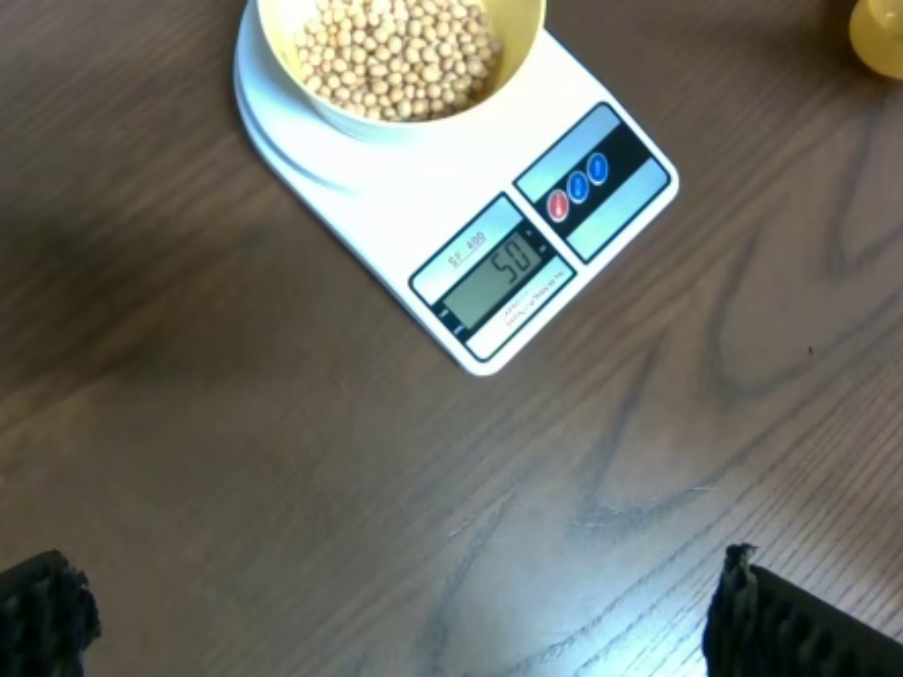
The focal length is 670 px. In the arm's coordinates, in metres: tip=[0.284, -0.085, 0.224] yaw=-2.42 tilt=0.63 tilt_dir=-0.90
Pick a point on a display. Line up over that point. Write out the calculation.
Display: pixel (512, 262)
Where the gripper would land: (383, 518)
Offset right in the picture ≈ 0.062 m
Offset up in the picture ≈ 0.125 m
Picture right, in the arm's axes = (cos(yaw), sin(yaw)) = (cos(-2.42), sin(-2.42)) = (-0.751, -0.661)
Picture up, in the arm's axes = (-sin(yaw), cos(yaw)) = (0.661, -0.751)
Move = offset right * picture right + offset up * picture up = 0.062 * (-0.751, -0.661) + 0.125 * (0.661, -0.751) = (0.036, -0.135) m
Goal = tip + move = (0.284, -0.085) + (0.036, -0.135) = (0.320, -0.220) m
Length of the move = sqrt(0.036^2 + (-0.135)^2) = 0.140 m
Lined up before moving (within 0.02 m)? 0.140 >= 0.02, so no
